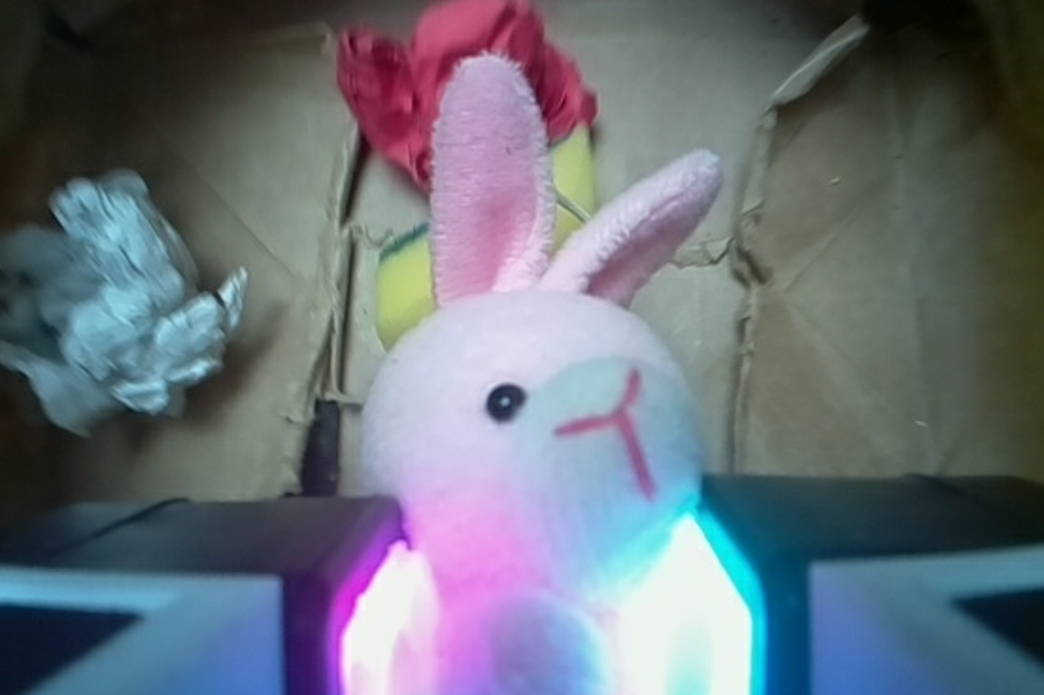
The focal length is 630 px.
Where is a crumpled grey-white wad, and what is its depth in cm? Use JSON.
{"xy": [104, 320], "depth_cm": 13.3}
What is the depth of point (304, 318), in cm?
16.7
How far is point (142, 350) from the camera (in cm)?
13.8
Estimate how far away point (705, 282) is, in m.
0.165
